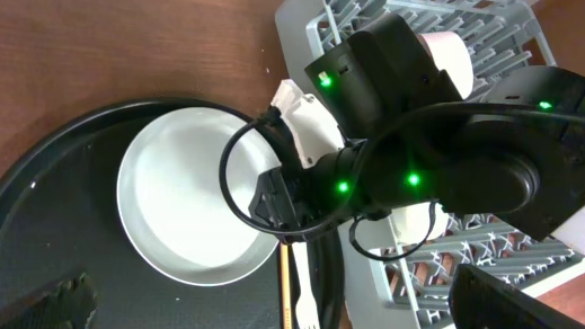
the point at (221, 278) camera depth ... 14.6 inches
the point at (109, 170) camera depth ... 14.3 inches
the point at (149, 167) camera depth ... 14.9 inches
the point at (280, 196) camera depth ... 11.8 inches
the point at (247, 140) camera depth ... 17.0 inches
